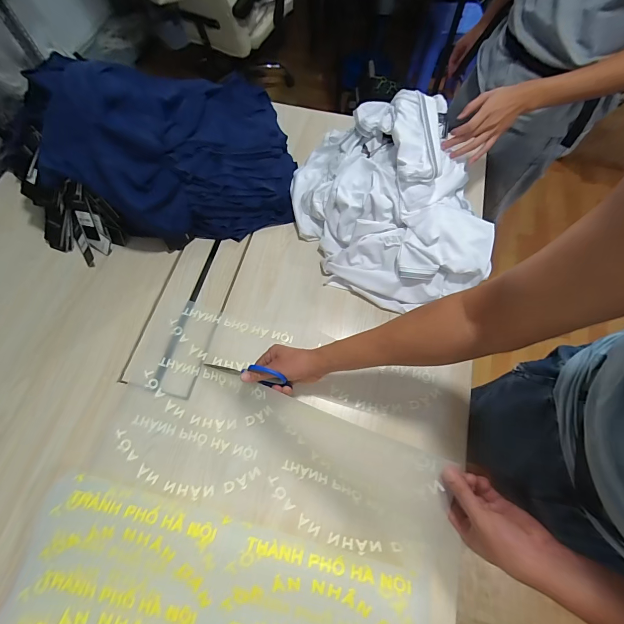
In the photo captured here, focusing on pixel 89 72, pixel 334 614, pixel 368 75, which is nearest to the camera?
pixel 334 614

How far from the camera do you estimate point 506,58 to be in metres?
0.734

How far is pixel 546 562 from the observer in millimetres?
344

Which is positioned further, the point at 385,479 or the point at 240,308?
the point at 240,308

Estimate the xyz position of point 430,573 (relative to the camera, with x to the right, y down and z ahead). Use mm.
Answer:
(181, 398, 498)

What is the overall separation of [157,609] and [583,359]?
2.281 feet

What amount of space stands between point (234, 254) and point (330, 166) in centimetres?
30.3

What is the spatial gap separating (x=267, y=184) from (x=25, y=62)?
189.3 centimetres

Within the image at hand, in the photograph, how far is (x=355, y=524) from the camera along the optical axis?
53.5cm

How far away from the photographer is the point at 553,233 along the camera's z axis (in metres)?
1.584

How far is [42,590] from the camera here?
49.0 centimetres

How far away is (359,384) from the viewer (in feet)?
2.103

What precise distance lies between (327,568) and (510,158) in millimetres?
967

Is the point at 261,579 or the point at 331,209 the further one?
the point at 331,209

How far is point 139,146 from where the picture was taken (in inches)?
24.57

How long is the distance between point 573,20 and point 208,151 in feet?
2.374

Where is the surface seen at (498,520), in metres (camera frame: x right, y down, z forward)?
(0.219, 0.245, 0.385)

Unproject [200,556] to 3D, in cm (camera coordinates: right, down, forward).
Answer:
(-16.4, 36.1, 48.3)

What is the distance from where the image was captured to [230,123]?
2.471 feet

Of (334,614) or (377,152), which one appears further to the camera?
(377,152)

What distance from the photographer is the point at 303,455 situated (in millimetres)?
565

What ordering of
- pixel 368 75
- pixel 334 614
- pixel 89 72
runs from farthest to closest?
pixel 368 75 → pixel 89 72 → pixel 334 614

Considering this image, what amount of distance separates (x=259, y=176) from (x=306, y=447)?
23.35 inches
